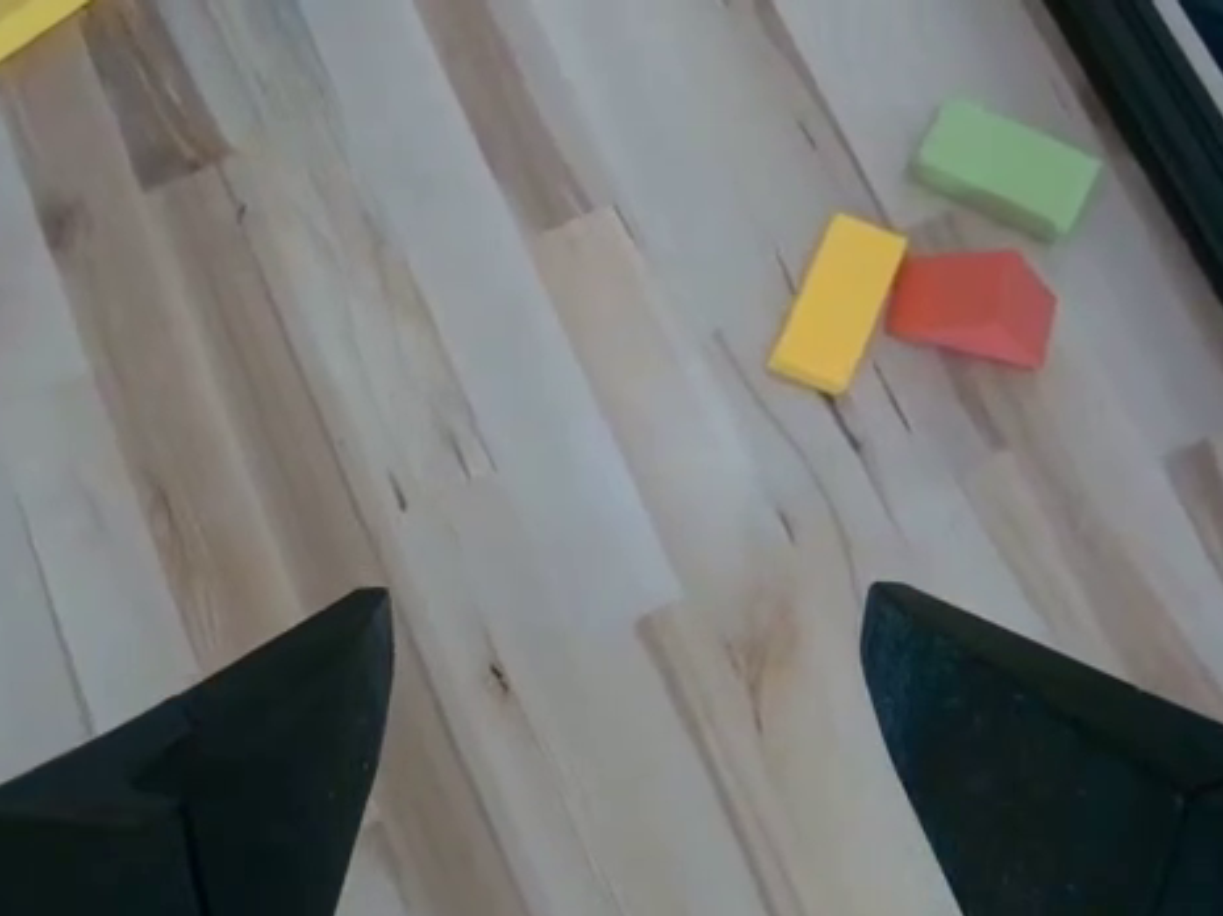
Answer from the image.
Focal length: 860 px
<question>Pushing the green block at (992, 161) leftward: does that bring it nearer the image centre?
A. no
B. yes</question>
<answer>B</answer>
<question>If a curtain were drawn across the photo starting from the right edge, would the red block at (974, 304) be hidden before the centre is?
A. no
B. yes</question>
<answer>B</answer>
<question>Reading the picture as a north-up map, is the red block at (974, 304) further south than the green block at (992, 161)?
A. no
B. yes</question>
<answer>B</answer>
